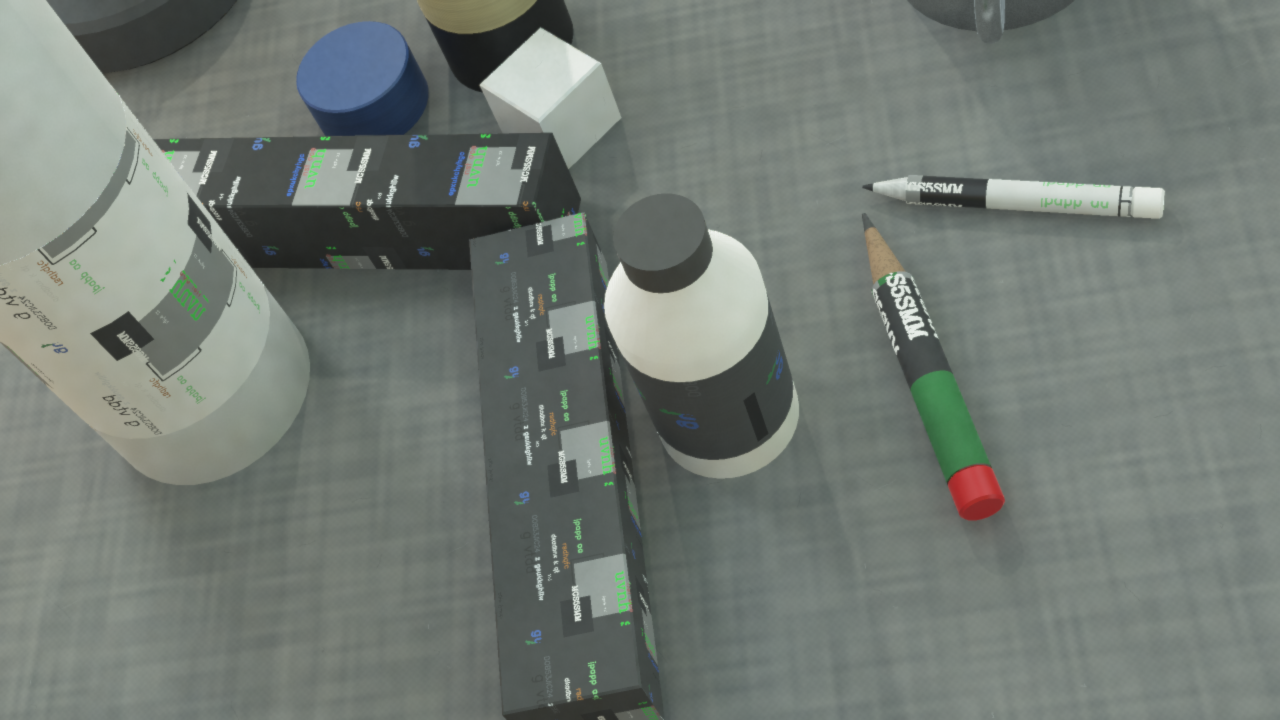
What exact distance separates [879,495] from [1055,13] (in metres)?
0.23

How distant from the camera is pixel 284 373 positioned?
0.64m

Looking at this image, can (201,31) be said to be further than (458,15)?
Yes

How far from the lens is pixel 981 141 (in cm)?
64.8

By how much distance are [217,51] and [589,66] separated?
0.717 ft

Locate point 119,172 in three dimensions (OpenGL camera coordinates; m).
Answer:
(-0.173, 0.062, -0.533)

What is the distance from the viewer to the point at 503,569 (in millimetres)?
555

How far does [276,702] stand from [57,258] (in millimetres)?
181

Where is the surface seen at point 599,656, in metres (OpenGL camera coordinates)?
(-0.013, -0.098, -0.530)

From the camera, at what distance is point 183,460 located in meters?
0.63

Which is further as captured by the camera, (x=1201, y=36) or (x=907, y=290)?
(x=1201, y=36)

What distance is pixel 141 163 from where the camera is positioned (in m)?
0.55

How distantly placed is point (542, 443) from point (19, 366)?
0.27 meters

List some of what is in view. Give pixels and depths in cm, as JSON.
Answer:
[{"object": "block", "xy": [552, 95], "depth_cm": 66.4}, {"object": "marker", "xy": [932, 383], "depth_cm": 57.7}]

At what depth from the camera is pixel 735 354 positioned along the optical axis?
53.2cm

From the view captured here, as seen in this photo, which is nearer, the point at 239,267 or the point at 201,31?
the point at 239,267

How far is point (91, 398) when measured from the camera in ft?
1.94

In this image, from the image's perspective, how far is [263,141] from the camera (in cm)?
67.6
